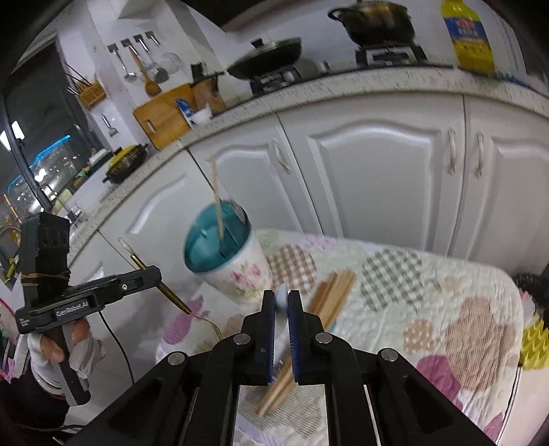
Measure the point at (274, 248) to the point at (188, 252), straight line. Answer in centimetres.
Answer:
17.2 centimetres.
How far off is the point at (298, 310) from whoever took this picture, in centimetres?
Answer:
9.7 centimetres.
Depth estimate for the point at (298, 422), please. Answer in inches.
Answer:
7.4 inches.
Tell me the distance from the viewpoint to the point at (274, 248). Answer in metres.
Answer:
0.423 metres.
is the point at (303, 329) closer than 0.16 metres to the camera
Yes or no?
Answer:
Yes.
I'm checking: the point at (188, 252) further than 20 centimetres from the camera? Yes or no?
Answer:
Yes.
